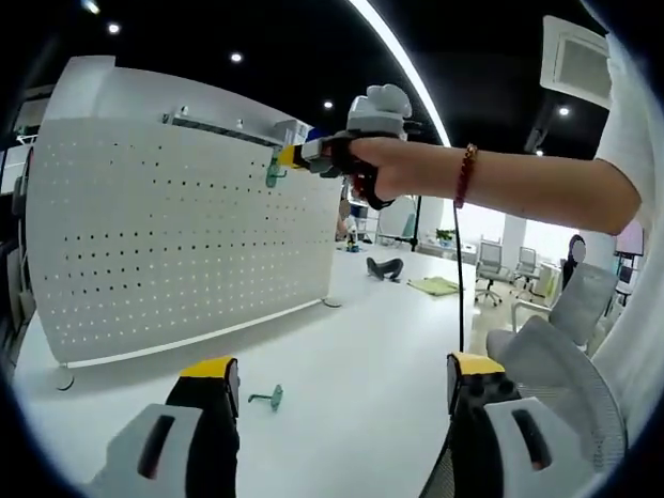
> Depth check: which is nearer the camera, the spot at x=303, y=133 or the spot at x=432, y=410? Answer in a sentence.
The spot at x=432, y=410 is nearer the lens.
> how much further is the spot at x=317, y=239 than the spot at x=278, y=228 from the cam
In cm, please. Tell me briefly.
11.0 cm, approximately.
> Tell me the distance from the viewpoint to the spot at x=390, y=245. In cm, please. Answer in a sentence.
I'd estimate 228.4 cm.
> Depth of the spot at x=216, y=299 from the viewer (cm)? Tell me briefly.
Depth: 37.8 cm.
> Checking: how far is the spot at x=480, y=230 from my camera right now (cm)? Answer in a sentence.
That's 449.4 cm.
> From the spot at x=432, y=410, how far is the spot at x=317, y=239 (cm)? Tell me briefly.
Roughly 46.5 cm in a straight line.
